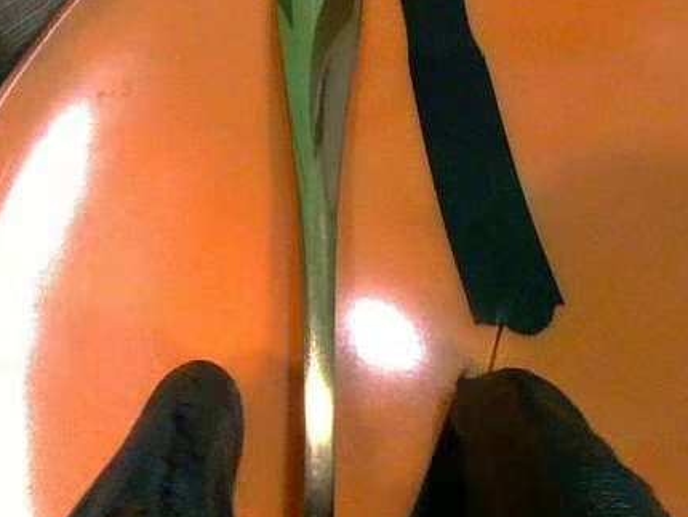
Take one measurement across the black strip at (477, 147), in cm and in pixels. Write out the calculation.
Actual span: about 1.5 cm
Edges: (429, 163), (507, 138)
Span in pixels = sqrt((507 - 429)^2 + (163 - 138)^2) = 82 px
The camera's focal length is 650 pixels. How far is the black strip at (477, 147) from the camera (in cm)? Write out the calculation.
Depth = focal length * actual span / span in pixels = 650 * 1.5 / 82 = 11.9 cm
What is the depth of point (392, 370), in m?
0.109
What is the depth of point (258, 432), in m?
0.106
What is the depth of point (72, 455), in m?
0.098
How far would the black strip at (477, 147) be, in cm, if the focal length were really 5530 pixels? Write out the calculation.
Depth = focal length * actual span / span in pixels = 5530 * 1.5 / 82 = 101.2 cm
